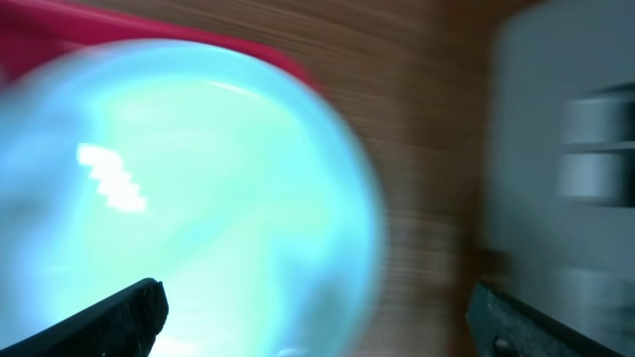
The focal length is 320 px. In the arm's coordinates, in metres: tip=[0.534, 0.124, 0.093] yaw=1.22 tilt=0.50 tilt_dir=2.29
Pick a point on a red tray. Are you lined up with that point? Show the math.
Red tray: pixel (50, 28)
Spot straight below the gripper: (273, 240)
Offset right in the image ≈ -0.109 m
Offset up in the image ≈ 0.106 m
Image right, in the arm's axes = (cos(yaw), sin(yaw)) = (cos(1.22), sin(1.22)) = (0.344, 0.939)
Image up, in the arm's axes = (-sin(yaw), cos(yaw)) = (-0.939, 0.344)
Move = offset right * image right + offset up * image up = -0.109 * (0.344, 0.939) + 0.106 * (-0.939, 0.344) = (-0.137, -0.066) m
Goal = tip + move = (0.534, 0.124) + (-0.137, -0.066) = (0.397, 0.058) m
Distance to move = sqrt((-0.137)^2 + (-0.066)^2) = 0.152 m
Lined up (within 0.02 m)? 0.152 >= 0.02, so no
